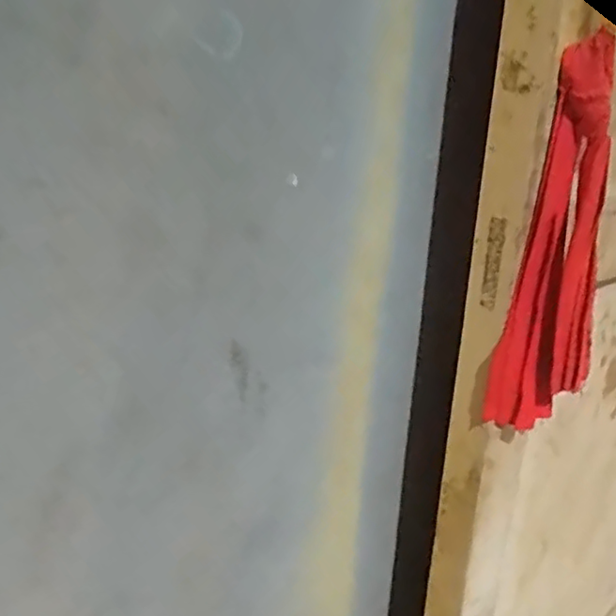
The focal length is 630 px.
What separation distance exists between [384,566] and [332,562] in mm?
117

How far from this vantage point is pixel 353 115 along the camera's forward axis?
0.488m

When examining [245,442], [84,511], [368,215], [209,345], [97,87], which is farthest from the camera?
[368,215]

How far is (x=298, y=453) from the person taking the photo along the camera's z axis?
538mm

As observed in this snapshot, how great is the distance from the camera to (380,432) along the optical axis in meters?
0.628

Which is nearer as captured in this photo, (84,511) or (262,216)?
(84,511)

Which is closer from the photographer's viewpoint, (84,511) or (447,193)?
(84,511)

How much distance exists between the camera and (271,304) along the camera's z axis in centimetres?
48.1

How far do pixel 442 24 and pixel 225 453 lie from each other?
0.401 metres

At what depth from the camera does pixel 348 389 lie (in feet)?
1.897

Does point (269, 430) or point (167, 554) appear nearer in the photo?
point (167, 554)

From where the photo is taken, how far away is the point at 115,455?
1.308ft

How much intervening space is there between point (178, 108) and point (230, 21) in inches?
2.85

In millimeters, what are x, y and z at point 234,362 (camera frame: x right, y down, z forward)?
(-54, 40, 458)

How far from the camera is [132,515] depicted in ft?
1.384

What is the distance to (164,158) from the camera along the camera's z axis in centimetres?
36.5

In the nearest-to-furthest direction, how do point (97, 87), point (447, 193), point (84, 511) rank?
point (97, 87) < point (84, 511) < point (447, 193)

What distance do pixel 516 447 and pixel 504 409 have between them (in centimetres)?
7.2

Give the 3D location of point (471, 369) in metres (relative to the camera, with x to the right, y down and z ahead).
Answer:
(0.147, 0.055, 0.563)

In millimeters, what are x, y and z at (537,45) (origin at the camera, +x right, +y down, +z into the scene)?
(176, -201, 484)

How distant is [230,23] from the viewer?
0.394 metres

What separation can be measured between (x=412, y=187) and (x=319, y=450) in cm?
25.2

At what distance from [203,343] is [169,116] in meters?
0.151
